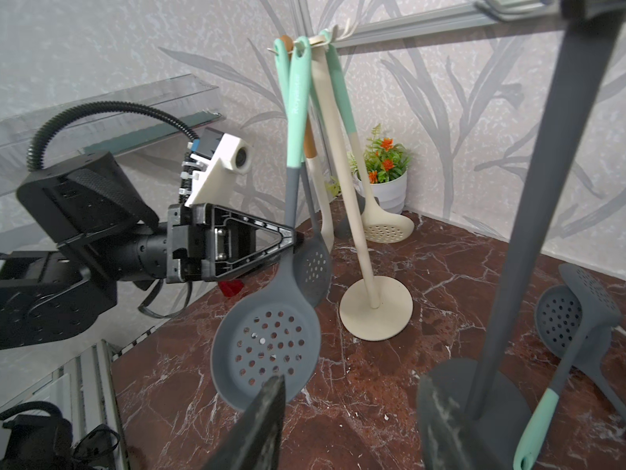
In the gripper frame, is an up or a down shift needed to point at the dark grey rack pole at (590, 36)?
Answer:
Up
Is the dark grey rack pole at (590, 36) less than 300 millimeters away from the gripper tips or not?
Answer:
Yes
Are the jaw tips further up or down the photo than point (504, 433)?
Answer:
Up
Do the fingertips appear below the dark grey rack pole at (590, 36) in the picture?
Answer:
Yes
